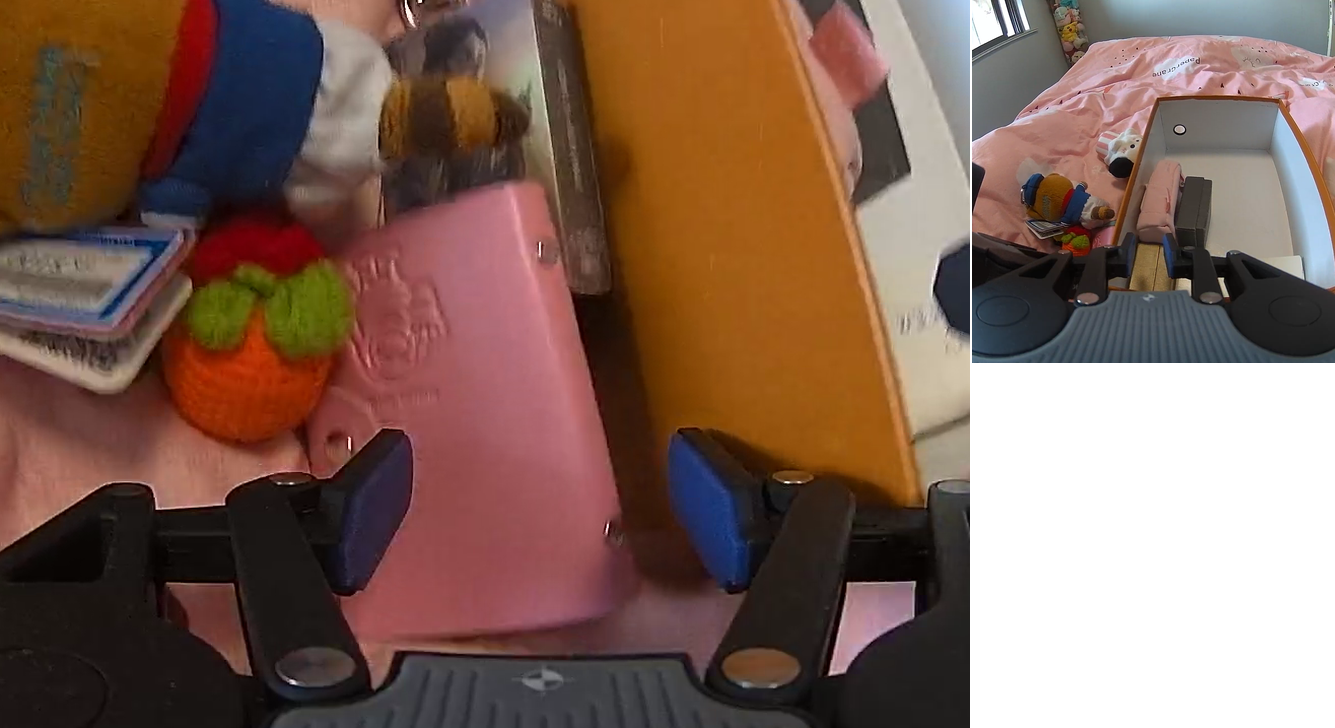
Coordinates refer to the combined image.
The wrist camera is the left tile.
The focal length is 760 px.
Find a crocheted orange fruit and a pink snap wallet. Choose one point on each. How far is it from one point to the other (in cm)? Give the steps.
Crocheted orange fruit: pixel (255, 359), depth ≈ 15.1 cm
Pink snap wallet: pixel (476, 389), depth ≈ 16.4 cm
Gap in the image plane ≈ 4.7 cm
Depth gap = 16.4 − 15.1 = 1.3 cm
Total distance = √(gap in the image plane² + depth gap²) = √(4.7² + 1.3²) = 4.9 cm
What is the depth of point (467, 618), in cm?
15.8
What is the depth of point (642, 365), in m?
0.180
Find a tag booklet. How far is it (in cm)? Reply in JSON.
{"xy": [39, 299], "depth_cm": 11.4}
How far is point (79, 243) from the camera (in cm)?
13.1
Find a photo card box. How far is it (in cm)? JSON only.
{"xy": [549, 76], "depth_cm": 18.9}
